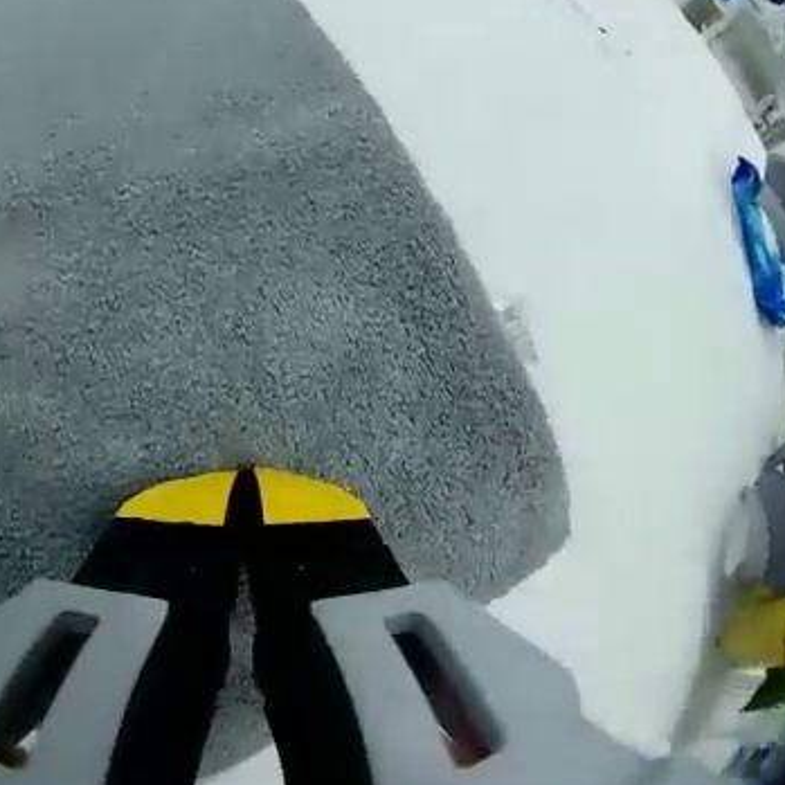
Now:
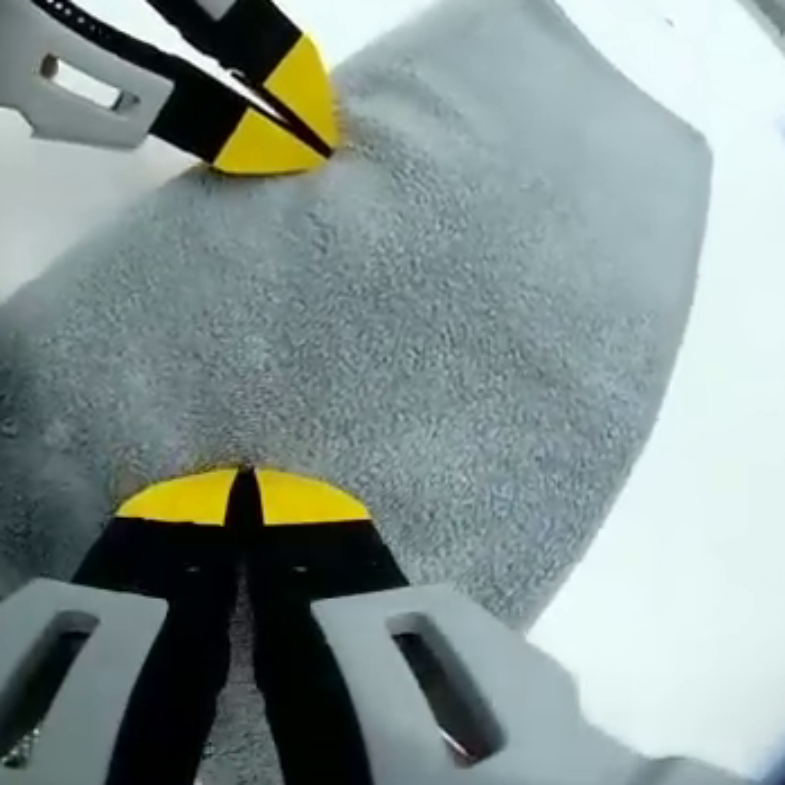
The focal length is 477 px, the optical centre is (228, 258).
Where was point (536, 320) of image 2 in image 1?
[187, 282]
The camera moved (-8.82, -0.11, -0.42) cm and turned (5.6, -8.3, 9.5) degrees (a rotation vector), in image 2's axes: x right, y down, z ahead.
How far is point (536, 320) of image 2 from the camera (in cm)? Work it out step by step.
In image 1: (187, 282)
Lens distortion: too large to triangulate
Depth by eye ≈ 12.8 cm
